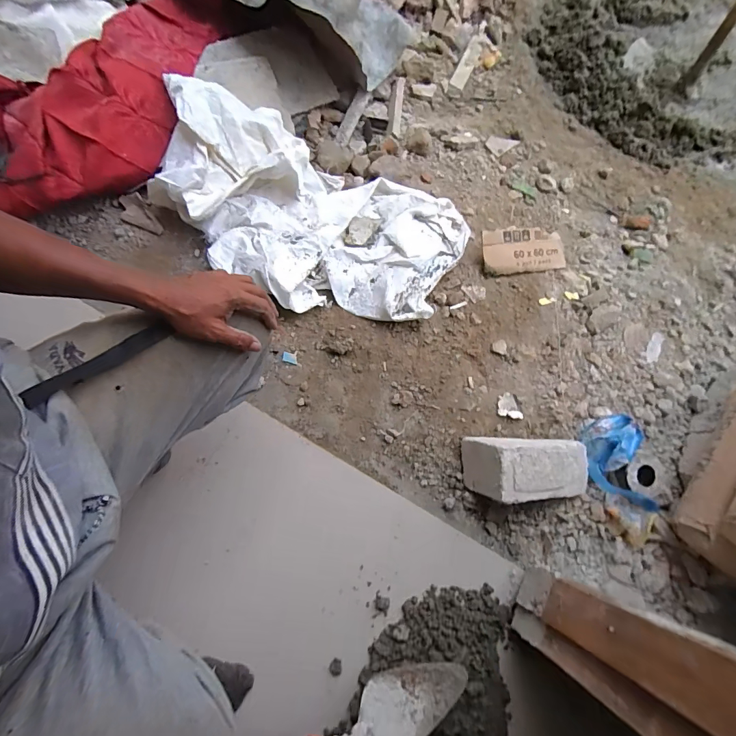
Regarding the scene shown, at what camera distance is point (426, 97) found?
3.662ft

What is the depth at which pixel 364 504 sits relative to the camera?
0.722 meters

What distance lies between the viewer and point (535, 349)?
83.9cm

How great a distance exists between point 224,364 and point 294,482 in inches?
12.56

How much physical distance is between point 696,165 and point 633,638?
1.329 meters

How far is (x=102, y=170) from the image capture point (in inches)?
30.71

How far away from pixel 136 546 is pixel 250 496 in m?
0.190

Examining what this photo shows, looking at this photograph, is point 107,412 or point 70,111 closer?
point 107,412

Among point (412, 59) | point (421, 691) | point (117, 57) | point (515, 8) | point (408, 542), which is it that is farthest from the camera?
point (515, 8)

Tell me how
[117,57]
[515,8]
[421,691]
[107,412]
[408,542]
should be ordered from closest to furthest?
[107,412] → [421,691] → [408,542] → [117,57] → [515,8]

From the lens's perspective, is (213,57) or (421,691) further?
(213,57)

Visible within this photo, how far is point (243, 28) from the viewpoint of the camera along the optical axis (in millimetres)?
868

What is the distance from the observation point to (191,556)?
671 millimetres

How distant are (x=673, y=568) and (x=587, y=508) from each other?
0.595ft

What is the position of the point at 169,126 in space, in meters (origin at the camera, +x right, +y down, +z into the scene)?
(-0.404, -0.492, 0.801)

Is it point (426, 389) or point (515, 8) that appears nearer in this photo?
point (426, 389)

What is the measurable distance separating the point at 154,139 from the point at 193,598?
86.5 centimetres

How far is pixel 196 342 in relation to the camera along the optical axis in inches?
19.09

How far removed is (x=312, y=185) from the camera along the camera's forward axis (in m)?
0.883

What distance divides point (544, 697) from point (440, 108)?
1403 mm

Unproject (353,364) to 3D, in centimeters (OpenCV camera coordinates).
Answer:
(-2.9, -0.8, 82.3)

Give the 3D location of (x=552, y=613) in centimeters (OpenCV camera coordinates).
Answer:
(26.1, 34.7, 55.7)

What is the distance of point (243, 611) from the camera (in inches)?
26.16
